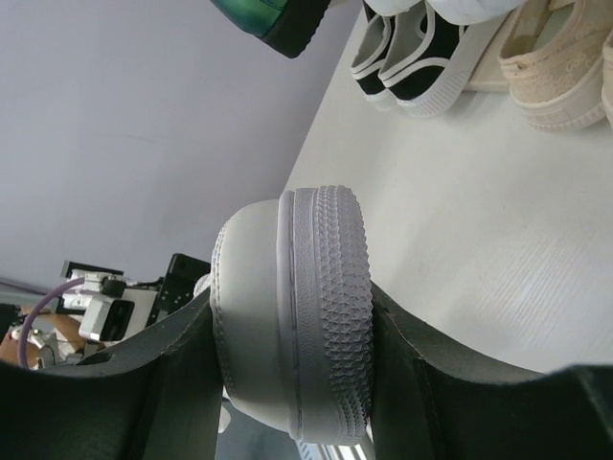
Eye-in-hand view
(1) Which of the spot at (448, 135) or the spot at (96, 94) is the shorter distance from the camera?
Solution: the spot at (448, 135)
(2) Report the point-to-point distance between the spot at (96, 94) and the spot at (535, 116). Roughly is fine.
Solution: around 764 millimetres
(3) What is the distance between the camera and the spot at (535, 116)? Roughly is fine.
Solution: around 317 millimetres
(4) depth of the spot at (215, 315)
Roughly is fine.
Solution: around 106 millimetres
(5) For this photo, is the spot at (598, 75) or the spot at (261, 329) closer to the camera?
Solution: the spot at (261, 329)
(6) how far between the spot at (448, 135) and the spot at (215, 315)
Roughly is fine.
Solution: around 457 millimetres
